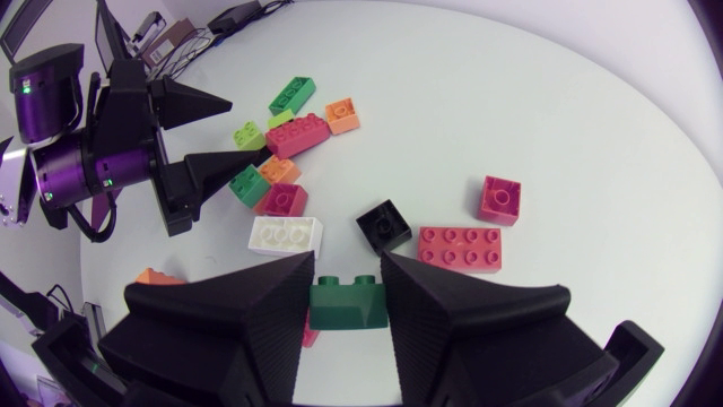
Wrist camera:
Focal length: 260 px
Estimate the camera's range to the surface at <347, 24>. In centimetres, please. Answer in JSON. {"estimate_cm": 43.0}
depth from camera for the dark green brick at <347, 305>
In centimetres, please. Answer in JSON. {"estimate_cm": 10.1}
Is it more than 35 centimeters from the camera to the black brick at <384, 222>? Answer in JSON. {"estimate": false}
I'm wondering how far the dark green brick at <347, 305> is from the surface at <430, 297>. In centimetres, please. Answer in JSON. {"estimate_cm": 5.5}
